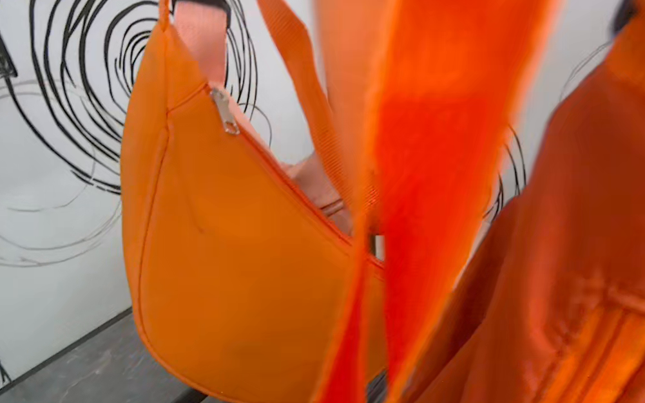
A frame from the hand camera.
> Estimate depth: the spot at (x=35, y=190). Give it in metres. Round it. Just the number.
0.53
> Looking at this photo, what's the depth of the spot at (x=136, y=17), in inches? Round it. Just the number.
23
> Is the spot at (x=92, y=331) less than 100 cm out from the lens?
Yep.
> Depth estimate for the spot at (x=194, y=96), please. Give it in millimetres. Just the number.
243
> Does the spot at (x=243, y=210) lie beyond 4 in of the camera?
Yep.
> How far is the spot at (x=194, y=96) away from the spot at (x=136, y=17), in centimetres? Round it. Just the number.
40
